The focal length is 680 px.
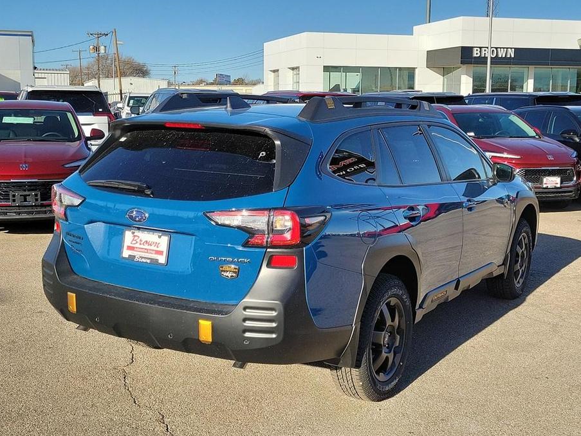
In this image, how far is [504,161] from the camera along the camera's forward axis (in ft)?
36.6

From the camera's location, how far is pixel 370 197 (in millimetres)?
3926

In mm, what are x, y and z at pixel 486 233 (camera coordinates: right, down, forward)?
(1560, 126, 5410)

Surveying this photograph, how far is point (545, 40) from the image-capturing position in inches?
1824

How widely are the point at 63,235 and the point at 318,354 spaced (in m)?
1.68

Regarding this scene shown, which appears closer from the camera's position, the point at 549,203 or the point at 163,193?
the point at 163,193

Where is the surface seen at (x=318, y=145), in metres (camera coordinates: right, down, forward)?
(0.15, -0.40, 3.74)

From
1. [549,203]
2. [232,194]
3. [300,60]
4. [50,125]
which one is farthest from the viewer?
[300,60]

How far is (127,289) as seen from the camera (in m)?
3.68

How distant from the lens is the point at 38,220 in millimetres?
9025

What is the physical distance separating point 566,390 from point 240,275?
237 centimetres

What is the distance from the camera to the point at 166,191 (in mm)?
3621

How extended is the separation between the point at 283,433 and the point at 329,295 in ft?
2.71

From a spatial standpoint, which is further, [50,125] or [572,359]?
[50,125]

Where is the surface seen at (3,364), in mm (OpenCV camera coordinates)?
(-1902, 974, 4505)

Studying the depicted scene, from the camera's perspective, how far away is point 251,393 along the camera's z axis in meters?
4.15

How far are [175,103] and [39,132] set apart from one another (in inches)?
111

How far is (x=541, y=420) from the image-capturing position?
3906 millimetres

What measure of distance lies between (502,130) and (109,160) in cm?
969

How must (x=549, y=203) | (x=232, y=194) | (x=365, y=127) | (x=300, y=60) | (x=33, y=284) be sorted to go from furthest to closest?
(x=300, y=60)
(x=549, y=203)
(x=33, y=284)
(x=365, y=127)
(x=232, y=194)

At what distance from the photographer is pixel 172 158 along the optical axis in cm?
382

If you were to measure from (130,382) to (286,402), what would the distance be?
39.6 inches

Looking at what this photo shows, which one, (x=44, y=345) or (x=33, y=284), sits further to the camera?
(x=33, y=284)
